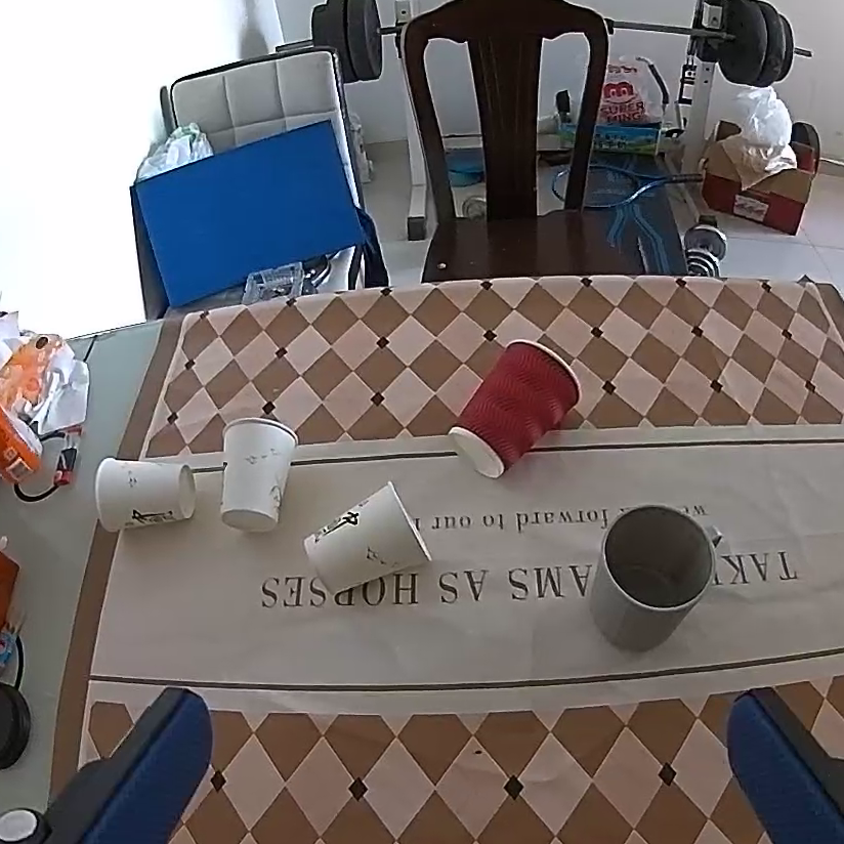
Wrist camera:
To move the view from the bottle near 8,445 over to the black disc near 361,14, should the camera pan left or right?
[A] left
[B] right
[B] right
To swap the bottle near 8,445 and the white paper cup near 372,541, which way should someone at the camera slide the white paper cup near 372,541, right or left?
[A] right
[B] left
[B] left
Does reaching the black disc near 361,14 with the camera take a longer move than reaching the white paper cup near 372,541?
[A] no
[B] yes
[B] yes
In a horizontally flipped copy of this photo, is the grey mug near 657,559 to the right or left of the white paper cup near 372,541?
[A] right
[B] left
[B] left
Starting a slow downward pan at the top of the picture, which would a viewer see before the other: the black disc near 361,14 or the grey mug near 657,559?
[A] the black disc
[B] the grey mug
[A] the black disc
